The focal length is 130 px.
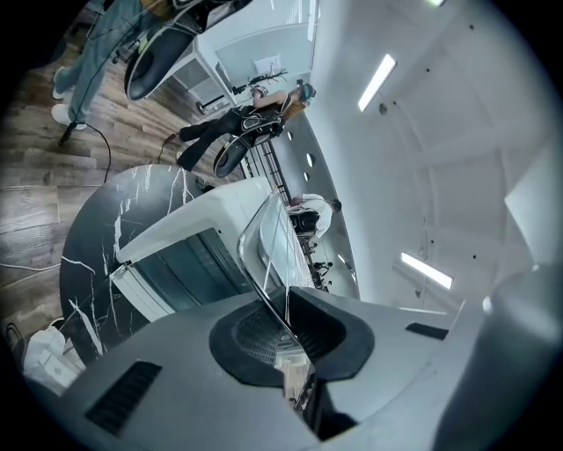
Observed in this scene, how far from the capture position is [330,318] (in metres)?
0.062

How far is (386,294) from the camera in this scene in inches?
138.07

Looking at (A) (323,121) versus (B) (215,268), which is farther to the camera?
(A) (323,121)

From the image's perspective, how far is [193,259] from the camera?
0.290 meters

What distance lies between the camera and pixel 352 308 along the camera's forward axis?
6.5cm

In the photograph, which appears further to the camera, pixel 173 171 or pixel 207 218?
pixel 173 171

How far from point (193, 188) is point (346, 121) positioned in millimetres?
3707

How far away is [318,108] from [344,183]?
2085mm

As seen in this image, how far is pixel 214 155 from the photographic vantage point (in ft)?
6.668

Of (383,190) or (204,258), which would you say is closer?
(204,258)

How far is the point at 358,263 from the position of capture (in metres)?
3.431

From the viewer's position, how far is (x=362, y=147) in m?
2.632

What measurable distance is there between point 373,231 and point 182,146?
422.0 cm

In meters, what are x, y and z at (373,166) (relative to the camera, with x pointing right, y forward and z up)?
(2.090, 2.640, 1.354)

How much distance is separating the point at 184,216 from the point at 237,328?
9.7 centimetres

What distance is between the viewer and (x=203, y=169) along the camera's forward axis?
1.685m

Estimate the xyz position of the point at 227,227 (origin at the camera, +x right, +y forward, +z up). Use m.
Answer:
(-0.046, 0.102, -0.003)

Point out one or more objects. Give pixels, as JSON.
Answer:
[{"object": "wire rack", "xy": [259, 290]}]
